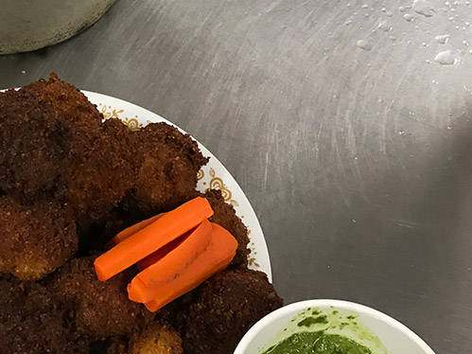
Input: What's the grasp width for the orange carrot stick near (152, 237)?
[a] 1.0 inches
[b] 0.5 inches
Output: b
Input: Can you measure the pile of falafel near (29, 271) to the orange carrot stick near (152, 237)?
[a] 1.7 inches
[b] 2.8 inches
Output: b
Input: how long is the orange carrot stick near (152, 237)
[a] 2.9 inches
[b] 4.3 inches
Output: a
